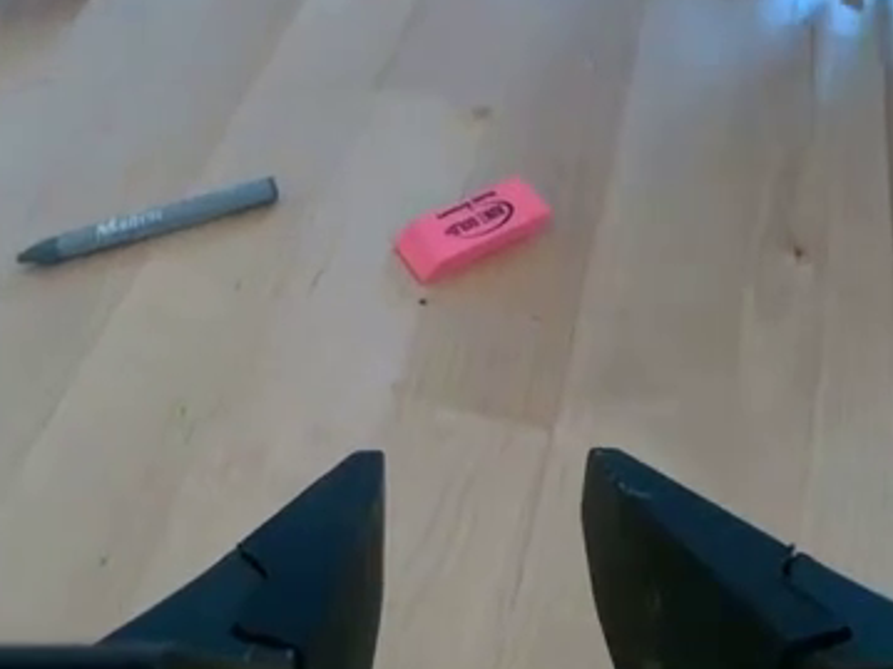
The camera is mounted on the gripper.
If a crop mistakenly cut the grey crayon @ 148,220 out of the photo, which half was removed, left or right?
Left
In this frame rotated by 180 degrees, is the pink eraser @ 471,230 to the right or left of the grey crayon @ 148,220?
Left
